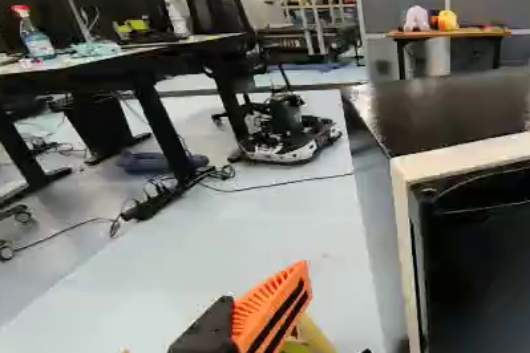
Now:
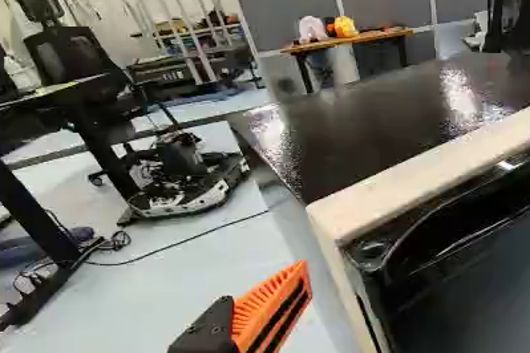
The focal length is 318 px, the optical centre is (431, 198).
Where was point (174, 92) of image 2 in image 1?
[290, 57]
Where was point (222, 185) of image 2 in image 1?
[312, 145]
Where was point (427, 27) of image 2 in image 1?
[527, 30]
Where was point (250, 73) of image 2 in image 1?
[354, 51]
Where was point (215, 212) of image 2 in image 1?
[302, 167]
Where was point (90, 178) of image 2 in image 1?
[213, 117]
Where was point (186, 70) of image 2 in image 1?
[303, 40]
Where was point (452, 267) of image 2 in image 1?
[479, 219]
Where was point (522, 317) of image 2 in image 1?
out of view
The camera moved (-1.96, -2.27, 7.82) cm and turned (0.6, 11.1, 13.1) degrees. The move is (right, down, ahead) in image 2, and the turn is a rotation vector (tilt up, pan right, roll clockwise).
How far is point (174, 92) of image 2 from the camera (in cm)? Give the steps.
Same point in image 1: (290, 57)
Lens distortion: small
Corrected for the turn = (290, 57) rotated by (-0.6, -11.1, -13.1) degrees = (176, 91)
Disparity in x = 176 - 174 = 2 px, too small to triangulate
Depth ≈ 449.5 cm
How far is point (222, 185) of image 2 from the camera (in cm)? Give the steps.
Same point in image 1: (312, 145)
Lens distortion: small
Corrected for the turn = (312, 145) rotated by (-0.6, -11.1, -13.1) degrees = (226, 182)
Disparity in x = 226 - 222 = 4 px, too small to triangulate
Depth ≈ 194.2 cm
